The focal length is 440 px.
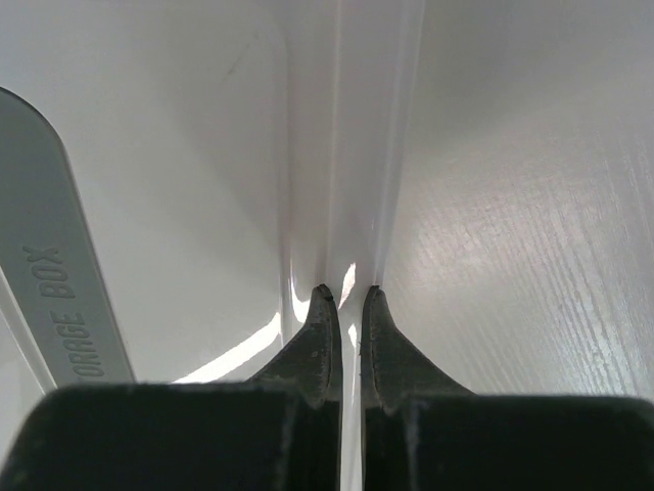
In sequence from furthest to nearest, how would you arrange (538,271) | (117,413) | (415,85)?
(538,271) > (415,85) > (117,413)

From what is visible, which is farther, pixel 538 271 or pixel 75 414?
pixel 538 271

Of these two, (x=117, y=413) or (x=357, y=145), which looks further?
(x=357, y=145)

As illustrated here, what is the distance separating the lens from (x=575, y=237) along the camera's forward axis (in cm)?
14.5

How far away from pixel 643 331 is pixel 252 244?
149mm

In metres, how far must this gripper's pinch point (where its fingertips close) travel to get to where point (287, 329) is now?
0.03

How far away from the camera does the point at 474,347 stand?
0.20m

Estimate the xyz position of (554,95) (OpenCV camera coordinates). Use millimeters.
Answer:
(65, -43, 122)

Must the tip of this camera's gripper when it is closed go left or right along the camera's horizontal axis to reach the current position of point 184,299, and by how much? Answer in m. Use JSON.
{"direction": "left", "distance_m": 0.059}

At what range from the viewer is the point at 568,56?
0.376 ft

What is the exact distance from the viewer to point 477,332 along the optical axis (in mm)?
190

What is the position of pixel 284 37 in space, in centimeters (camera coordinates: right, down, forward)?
(-1.0, -5.2, 11.0)

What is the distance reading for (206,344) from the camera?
171mm

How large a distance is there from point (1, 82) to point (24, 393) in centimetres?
14.4

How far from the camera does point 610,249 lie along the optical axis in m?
0.14

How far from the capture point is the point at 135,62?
113 mm

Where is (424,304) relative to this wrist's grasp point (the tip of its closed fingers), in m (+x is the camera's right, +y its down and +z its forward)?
(0.033, 0.008, 0.038)

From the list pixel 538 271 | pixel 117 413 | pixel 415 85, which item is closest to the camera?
pixel 117 413

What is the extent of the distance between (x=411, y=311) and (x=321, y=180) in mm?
86

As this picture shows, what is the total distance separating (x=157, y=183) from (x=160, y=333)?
64 mm

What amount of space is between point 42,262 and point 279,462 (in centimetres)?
15.1

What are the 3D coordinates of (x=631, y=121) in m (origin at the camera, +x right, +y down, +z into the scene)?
(0.086, -0.035, 0.118)

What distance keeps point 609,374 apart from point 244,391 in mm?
196

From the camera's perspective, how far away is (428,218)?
0.522ft

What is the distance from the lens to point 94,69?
4.48 inches

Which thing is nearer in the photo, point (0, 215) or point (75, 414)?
point (75, 414)

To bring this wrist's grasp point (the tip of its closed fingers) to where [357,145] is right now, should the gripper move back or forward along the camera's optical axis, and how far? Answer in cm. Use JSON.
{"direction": "back", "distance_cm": 2.3}
